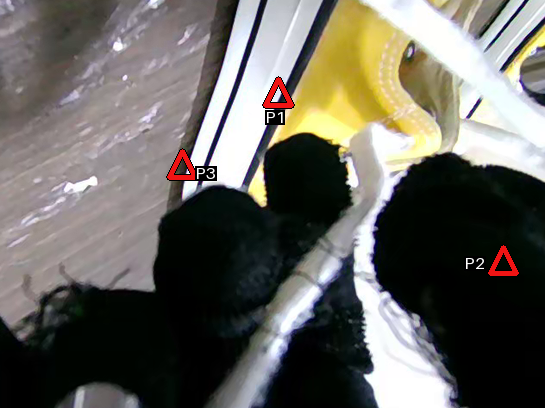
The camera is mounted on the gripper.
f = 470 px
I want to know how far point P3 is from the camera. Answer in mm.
226 millimetres
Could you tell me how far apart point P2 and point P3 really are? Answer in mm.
173 millimetres
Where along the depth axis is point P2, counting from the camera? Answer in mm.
71 millimetres
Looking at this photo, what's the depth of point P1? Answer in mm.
190 millimetres
